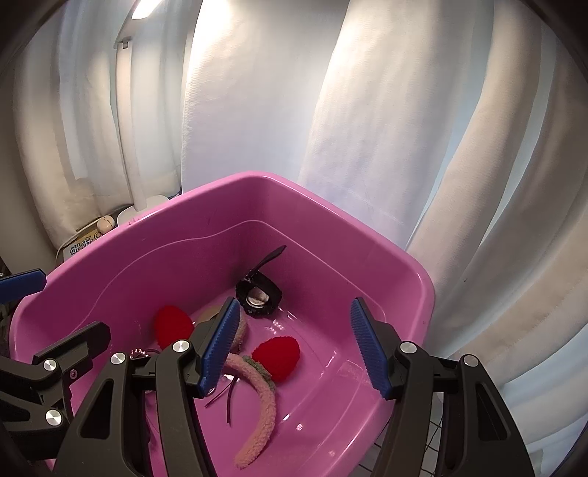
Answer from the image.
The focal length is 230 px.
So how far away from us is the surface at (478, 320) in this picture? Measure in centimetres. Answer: 17.3 centimetres
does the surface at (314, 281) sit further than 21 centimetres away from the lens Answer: yes
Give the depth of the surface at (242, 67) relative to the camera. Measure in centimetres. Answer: 19.3 centimetres
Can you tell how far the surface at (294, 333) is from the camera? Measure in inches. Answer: 12.7 inches
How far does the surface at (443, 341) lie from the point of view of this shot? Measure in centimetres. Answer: 21.8 centimetres
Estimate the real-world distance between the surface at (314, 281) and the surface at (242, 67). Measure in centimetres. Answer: 28.2 centimetres
